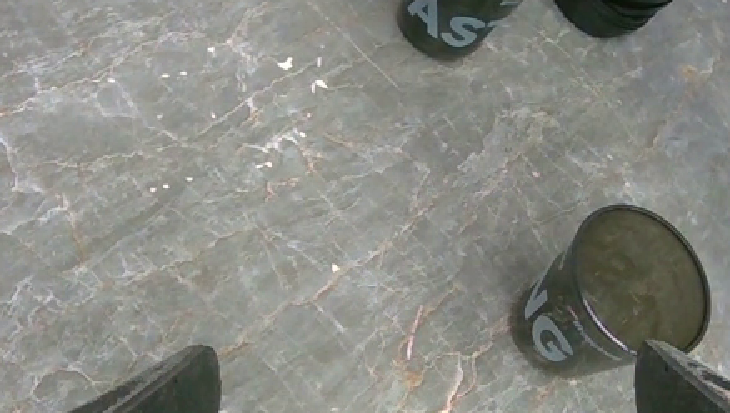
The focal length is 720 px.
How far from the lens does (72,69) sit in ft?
1.404

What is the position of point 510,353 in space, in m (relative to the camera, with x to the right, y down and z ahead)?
(0.090, 0.091, 0.431)

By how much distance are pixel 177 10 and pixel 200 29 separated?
1.8 cm

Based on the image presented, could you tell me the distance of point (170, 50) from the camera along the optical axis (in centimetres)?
45.4

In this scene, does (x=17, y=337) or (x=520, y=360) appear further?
(x=520, y=360)

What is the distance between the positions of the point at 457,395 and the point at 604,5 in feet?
1.076

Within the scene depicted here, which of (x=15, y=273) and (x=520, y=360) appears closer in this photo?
(x=15, y=273)

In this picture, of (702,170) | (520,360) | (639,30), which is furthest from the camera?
(639,30)

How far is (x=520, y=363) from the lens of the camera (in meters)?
0.429

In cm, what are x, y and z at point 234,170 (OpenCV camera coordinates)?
(-7.5, -2.0, 43.0)

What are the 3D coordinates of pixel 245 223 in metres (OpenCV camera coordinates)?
(-0.066, 0.011, 0.416)

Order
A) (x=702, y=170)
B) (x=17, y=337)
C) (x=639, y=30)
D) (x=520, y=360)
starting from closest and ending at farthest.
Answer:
(x=17, y=337), (x=520, y=360), (x=702, y=170), (x=639, y=30)

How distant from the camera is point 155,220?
40.2 cm

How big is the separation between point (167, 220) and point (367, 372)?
0.137m

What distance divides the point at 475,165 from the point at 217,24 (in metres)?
0.188

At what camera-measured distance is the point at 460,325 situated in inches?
16.88

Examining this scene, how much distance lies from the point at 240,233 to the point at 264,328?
0.057 metres

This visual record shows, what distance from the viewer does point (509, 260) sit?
1.513 ft

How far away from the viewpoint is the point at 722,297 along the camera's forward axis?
1.662 feet

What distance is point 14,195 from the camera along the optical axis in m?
0.385

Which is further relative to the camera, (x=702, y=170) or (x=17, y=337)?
(x=702, y=170)

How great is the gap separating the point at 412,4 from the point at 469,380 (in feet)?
0.822

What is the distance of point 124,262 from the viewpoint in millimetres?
386
